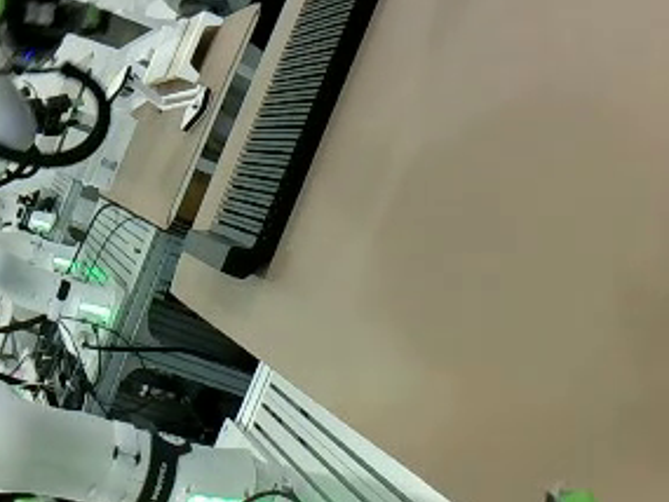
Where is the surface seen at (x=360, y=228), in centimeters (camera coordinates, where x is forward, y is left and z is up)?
(74.8, -2.3, 2.0)

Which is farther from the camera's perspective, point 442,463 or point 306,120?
point 306,120

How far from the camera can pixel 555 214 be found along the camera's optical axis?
0.524 meters

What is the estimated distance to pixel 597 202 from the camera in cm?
49.4

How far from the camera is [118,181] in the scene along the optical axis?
2.658 meters

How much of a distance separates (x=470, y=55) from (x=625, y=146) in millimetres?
236

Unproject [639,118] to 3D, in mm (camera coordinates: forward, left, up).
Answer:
(484, -184, 80)

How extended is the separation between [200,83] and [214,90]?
0.144 metres

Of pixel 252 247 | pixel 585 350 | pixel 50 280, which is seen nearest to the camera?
pixel 585 350

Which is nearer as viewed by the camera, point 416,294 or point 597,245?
point 597,245

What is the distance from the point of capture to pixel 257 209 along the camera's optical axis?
923mm

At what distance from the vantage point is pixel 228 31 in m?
2.131

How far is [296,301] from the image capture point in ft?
2.652

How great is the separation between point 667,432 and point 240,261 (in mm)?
573

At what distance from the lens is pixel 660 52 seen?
48.5 cm

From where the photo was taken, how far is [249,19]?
2060mm

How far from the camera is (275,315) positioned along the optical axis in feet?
2.752

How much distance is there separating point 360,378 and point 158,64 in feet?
7.094

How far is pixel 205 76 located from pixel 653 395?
1.908 m

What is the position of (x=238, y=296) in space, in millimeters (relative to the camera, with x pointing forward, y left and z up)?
(941, 107, -51)

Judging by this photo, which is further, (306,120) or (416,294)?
(306,120)

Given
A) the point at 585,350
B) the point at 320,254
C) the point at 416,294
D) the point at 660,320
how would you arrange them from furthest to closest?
the point at 320,254 → the point at 416,294 → the point at 585,350 → the point at 660,320

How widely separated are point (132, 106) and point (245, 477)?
209.6 cm
